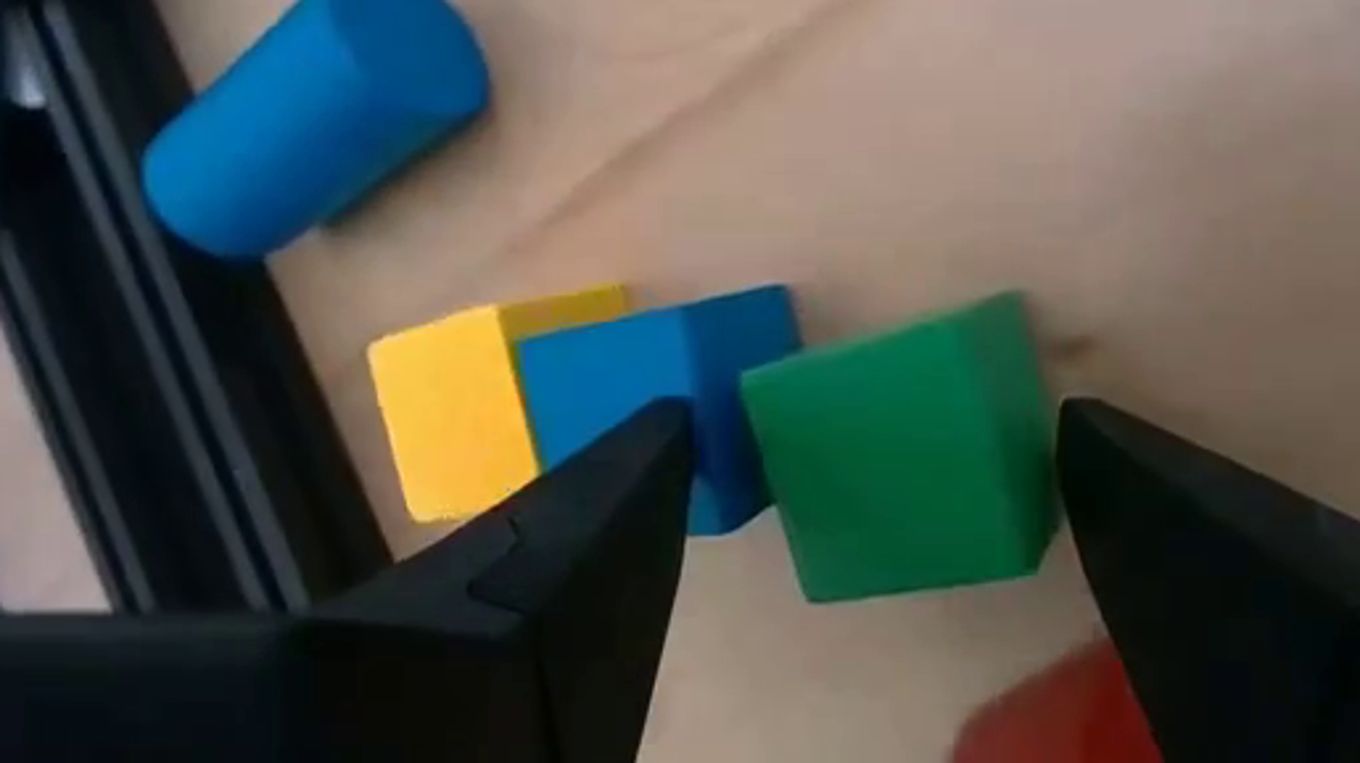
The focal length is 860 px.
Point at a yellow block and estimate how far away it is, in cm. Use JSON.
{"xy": [447, 386], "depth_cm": 12.6}
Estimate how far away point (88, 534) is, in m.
0.191
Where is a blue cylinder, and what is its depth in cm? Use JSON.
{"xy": [357, 83], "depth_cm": 13.2}
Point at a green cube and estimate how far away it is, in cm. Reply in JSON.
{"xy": [899, 418], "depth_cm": 9.5}
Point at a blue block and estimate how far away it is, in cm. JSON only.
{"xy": [674, 352], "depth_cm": 10.6}
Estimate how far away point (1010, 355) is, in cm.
10.4
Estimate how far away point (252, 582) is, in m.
0.167
